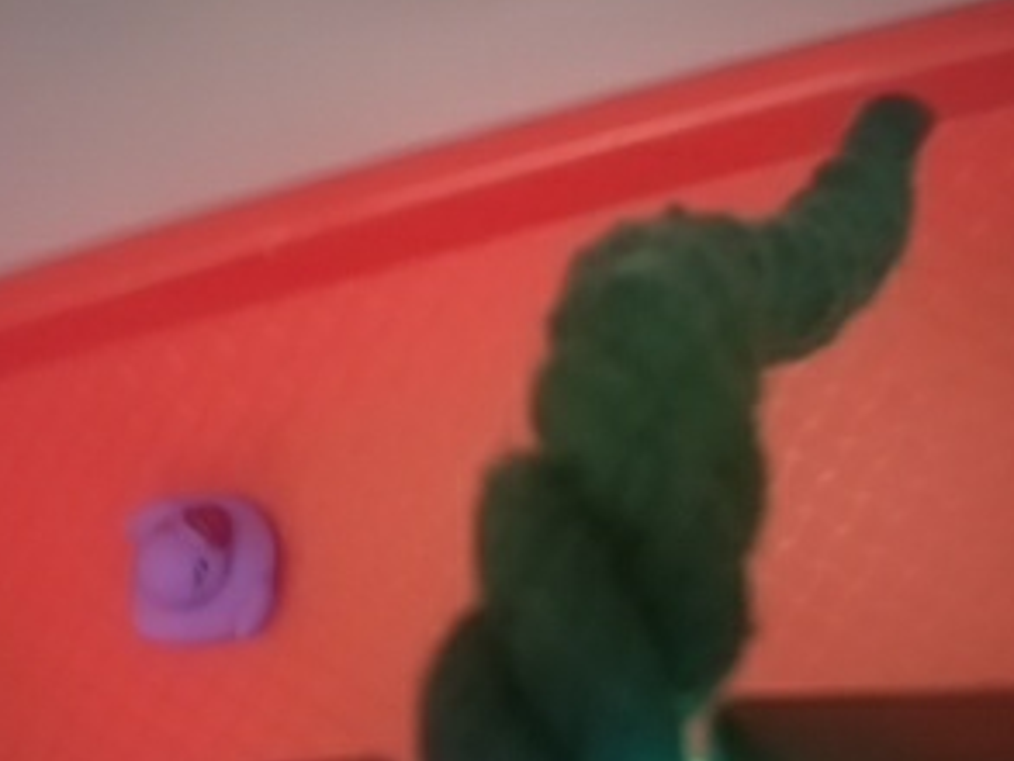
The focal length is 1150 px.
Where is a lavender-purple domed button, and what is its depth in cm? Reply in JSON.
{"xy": [202, 551], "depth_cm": 22.8}
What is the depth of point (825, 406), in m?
0.227
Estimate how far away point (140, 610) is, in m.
0.228
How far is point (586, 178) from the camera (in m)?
0.222
